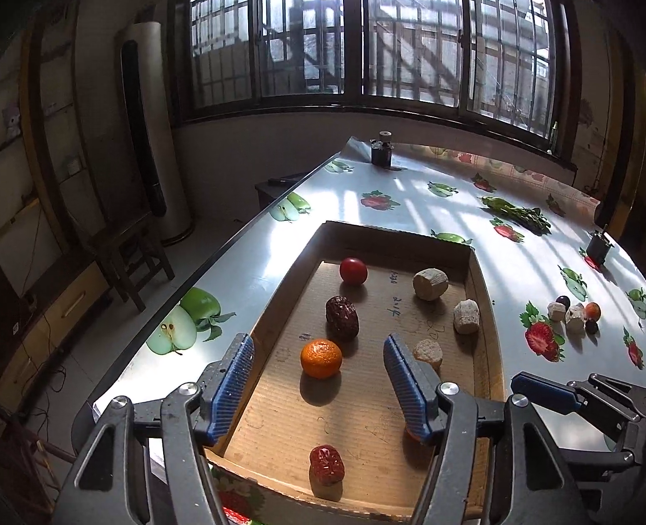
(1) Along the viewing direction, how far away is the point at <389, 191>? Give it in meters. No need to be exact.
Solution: It's about 0.52 meters away.
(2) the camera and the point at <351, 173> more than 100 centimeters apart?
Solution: No
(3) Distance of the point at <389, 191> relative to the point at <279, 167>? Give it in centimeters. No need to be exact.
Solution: Somewhere around 115 centimeters.
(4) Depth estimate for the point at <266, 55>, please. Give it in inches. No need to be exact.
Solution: Depth: 48 inches.
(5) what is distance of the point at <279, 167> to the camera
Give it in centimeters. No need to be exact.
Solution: About 150 centimeters.
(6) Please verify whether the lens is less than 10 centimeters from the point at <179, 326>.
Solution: No
